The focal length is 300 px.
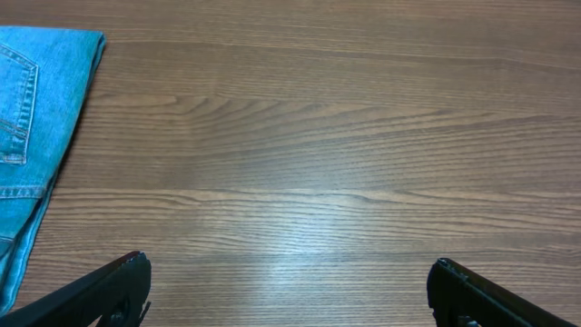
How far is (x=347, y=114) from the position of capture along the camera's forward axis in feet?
1.28

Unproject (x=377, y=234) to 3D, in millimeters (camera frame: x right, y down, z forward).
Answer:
(98, 80, 336)

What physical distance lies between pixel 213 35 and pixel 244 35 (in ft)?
0.14

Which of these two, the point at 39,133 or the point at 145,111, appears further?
the point at 145,111

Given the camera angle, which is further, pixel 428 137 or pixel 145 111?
pixel 428 137

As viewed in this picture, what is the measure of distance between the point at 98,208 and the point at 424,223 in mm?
365

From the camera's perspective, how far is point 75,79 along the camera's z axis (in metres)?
0.33

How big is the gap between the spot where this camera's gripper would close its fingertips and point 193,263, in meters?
0.24

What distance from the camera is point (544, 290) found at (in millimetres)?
337

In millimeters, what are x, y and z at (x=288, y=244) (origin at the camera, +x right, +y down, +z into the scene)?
(-3, 87, 320)

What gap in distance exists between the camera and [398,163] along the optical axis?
0.37 meters

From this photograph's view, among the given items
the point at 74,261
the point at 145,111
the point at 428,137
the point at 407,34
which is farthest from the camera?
the point at 407,34

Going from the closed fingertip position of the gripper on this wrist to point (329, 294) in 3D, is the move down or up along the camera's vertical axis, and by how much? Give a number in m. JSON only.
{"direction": "down", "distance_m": 0.102}

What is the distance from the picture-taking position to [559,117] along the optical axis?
43.6 cm

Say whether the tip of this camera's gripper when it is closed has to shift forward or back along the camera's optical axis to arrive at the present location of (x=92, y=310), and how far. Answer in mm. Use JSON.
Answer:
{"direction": "back", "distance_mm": 27}

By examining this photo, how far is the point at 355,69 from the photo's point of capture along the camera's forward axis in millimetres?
422

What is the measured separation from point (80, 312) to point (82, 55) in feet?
1.23

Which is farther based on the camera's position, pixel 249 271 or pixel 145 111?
pixel 145 111

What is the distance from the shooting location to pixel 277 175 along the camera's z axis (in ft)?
1.14

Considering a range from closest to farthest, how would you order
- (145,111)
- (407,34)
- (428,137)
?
(145,111)
(428,137)
(407,34)

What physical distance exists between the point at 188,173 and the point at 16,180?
6.06 inches

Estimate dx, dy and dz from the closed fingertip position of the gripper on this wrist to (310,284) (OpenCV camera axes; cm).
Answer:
(2.1, 9.2, 21.2)

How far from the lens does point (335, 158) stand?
0.37 meters

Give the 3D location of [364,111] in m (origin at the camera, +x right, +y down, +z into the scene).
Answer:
(0.099, -0.071, 0.397)

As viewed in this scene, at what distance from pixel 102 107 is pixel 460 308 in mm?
401

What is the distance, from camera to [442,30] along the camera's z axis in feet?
1.56

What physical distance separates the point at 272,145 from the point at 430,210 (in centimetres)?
20.7
